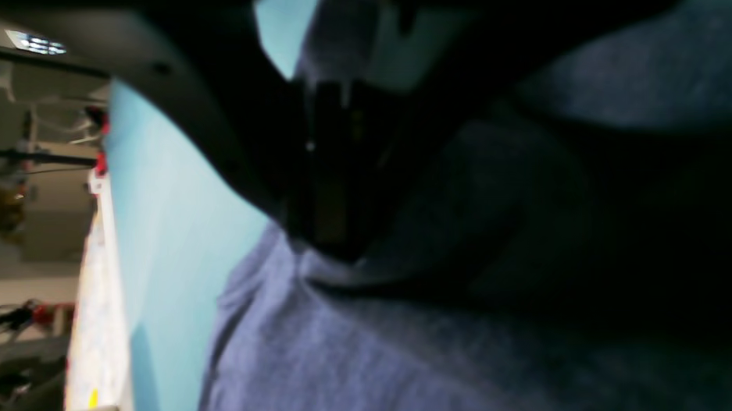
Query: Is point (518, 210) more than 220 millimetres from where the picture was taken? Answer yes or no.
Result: No
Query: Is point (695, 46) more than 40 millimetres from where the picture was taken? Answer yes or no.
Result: Yes
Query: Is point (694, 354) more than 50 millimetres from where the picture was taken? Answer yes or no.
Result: Yes
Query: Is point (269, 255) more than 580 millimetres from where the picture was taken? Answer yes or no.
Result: No
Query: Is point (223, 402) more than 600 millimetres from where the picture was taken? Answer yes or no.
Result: No
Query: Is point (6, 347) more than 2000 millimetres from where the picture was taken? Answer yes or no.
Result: No
